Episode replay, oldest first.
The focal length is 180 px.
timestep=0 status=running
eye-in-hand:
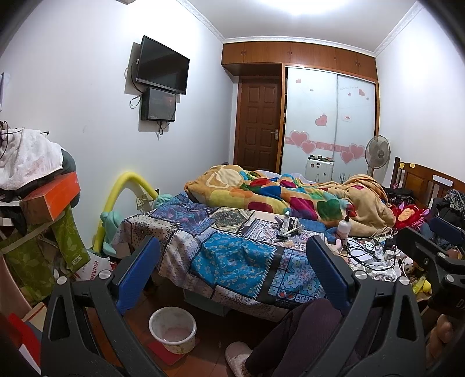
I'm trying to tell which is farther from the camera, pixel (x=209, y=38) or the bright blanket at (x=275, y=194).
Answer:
pixel (x=209, y=38)
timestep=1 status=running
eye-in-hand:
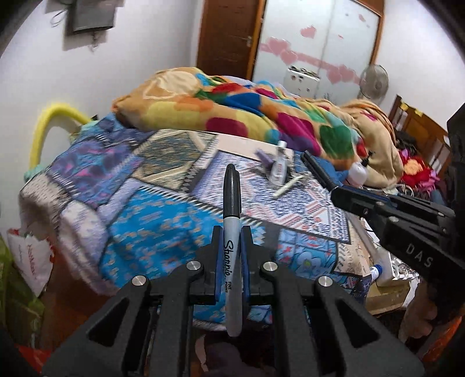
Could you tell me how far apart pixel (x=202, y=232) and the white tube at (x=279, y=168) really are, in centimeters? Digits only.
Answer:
20.7
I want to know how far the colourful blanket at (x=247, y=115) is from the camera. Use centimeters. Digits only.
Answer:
55.9
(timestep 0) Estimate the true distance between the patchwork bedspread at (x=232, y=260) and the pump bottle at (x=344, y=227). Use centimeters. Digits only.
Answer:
57.9
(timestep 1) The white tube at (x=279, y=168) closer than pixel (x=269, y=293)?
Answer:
no
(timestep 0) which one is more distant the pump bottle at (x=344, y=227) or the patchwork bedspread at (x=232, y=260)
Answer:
pump bottle
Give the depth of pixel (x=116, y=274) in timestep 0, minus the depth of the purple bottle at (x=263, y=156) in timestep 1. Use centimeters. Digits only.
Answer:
-30.6
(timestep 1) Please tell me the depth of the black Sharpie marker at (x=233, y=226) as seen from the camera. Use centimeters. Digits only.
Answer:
11.9
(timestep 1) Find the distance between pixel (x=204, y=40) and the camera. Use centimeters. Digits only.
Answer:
203.5
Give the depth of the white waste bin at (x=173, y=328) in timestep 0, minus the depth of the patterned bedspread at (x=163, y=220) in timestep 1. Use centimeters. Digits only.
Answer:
31.9
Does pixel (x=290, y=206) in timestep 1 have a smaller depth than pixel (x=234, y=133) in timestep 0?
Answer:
yes
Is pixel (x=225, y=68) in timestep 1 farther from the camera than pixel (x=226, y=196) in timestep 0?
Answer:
yes
